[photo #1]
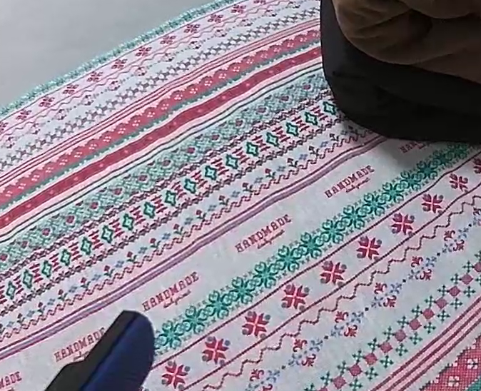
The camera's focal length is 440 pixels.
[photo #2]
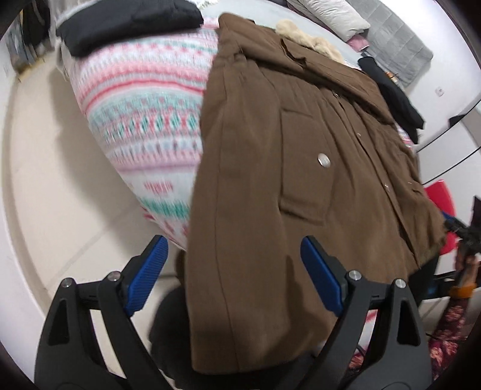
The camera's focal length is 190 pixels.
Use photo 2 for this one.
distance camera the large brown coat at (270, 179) About 15.7 centimeters.
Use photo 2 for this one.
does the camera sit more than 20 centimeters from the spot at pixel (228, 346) No.
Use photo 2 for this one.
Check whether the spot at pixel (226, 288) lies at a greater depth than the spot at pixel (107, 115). No.
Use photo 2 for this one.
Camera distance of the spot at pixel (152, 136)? About 16.8 centimeters.
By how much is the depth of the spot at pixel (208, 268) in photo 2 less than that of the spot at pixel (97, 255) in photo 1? 17.2 centimeters.
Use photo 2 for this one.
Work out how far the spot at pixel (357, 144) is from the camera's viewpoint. About 22.7 centimeters.
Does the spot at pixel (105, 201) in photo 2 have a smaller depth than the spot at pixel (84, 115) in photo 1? No.
